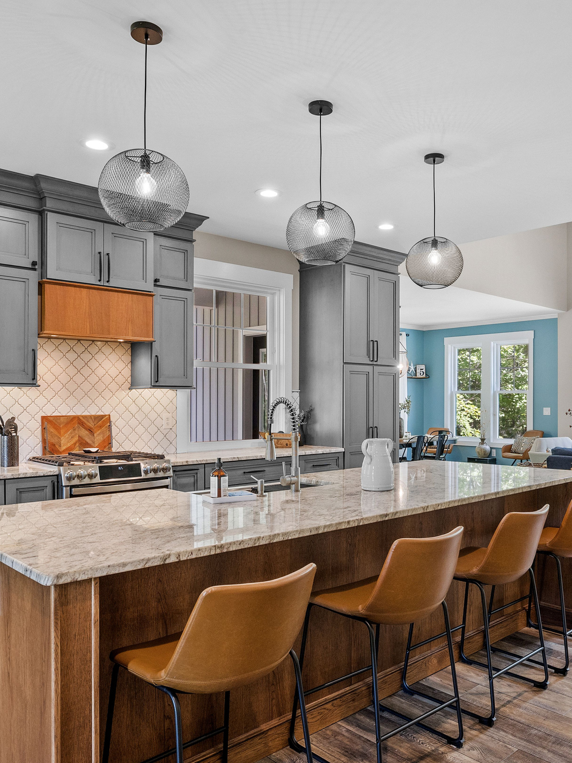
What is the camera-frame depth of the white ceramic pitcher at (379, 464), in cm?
287.7
